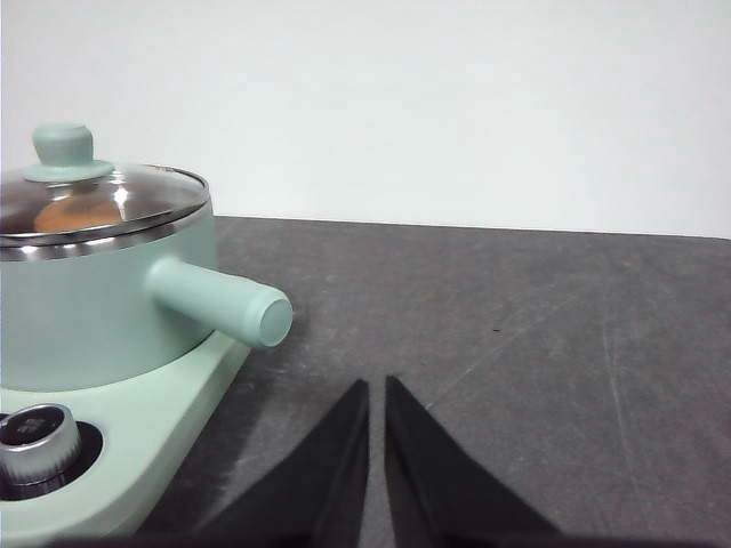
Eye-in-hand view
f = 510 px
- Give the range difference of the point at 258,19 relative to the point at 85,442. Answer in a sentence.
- The depth gap between the point at 85,442 and the farther point at 258,19 is 15.7 inches.
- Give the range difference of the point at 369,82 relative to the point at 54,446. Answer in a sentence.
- The depth gap between the point at 54,446 and the farther point at 369,82 is 17.2 inches.
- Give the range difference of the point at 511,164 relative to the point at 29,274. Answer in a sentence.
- The depth gap between the point at 29,274 and the farther point at 511,164 is 17.1 inches.
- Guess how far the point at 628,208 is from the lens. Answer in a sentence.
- The camera sees the point at 628,208 at a depth of 27.6 inches.
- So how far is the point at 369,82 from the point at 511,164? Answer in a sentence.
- A straight line from the point at 369,82 to the point at 511,164 would be 8.5 inches long.
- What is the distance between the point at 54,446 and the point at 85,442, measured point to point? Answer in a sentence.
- The straight-line distance between the point at 54,446 and the point at 85,442 is 0.8 inches.
